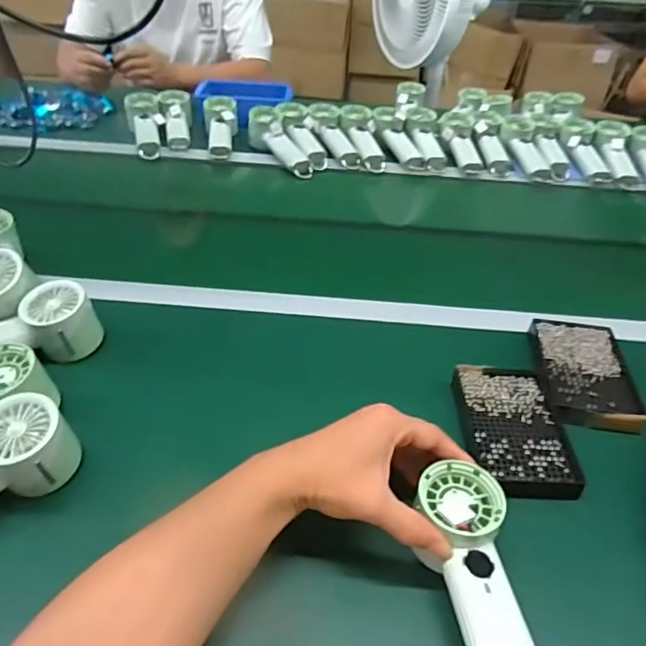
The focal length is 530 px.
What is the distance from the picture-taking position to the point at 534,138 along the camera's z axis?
107.4cm

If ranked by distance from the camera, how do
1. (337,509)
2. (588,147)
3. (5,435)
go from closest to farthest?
(337,509), (5,435), (588,147)

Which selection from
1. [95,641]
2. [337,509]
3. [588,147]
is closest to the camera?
[95,641]

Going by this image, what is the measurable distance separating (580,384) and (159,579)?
44.5 cm

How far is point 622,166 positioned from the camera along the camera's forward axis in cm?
100.9

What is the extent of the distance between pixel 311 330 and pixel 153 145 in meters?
0.628

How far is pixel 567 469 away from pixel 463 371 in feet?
0.447

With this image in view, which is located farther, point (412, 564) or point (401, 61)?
point (401, 61)

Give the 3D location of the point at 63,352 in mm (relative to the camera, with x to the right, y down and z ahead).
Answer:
(-267, 31, 549)

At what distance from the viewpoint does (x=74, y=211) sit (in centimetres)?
117.2

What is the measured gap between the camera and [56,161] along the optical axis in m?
1.086

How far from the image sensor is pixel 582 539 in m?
0.476

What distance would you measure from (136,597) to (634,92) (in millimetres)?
1611

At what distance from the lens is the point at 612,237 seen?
1617 millimetres

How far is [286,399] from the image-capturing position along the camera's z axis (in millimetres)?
561

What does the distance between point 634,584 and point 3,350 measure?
1.926ft

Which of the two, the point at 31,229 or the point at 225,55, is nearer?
the point at 31,229

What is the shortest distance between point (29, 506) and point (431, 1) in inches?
50.85

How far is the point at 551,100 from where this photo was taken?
4.095ft

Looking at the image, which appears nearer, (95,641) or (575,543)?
(95,641)

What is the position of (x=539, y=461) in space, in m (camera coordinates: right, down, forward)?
(0.194, 0.124, 0.479)

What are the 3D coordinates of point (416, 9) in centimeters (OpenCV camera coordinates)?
(23.1, -77.1, 131.5)

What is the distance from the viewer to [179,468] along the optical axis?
492 mm
